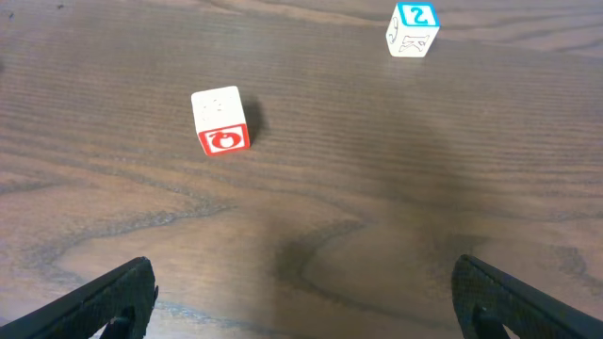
### What lateral offset do the fingertips have to make up to be aligned with the block seen at (413, 28)? In metres, please. A rough figure will do.
Right 0.09 metres.

### Is the block seen at (413, 28) still farther away than 0.09 metres along the line the tool tip is pointing?
Yes.

### vertical offset, wrist-cam image, gripper line to the block seen at (413, 28)
In metres, please. A rough figure will do.
Up 0.07 metres.

